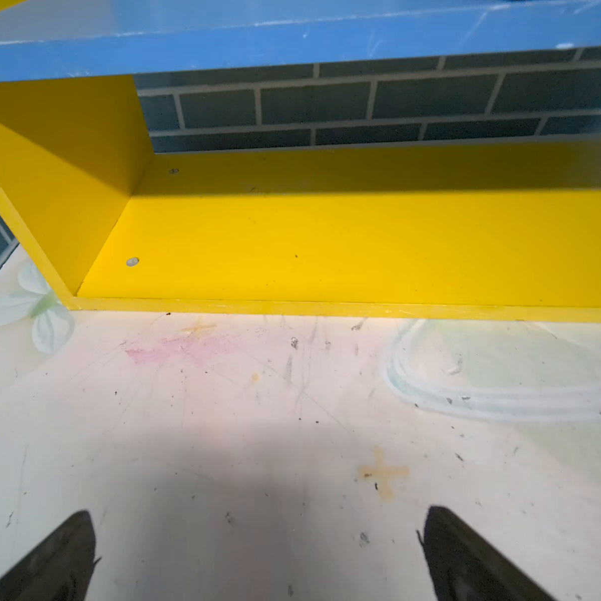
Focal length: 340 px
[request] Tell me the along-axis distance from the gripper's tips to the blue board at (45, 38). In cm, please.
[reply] 10.6 cm
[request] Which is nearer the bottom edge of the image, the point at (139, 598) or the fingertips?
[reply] the point at (139, 598)
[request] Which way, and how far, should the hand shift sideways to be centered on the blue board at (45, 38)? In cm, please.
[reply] left: 8.1 cm
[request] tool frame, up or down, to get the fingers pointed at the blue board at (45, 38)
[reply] up
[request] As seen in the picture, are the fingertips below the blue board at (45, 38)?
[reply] yes
